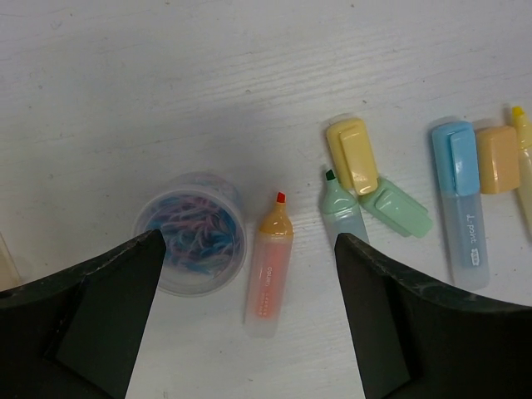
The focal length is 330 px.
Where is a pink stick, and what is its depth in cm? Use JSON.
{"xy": [269, 266], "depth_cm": 21.3}
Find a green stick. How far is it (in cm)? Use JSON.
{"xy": [341, 212], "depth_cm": 20.6}
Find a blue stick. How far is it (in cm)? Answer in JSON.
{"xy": [460, 204], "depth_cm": 20.8}
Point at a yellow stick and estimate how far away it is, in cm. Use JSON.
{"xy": [524, 166], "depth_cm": 20.4}
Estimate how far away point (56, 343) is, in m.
0.076
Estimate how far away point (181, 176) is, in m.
0.207
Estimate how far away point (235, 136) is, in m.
0.203
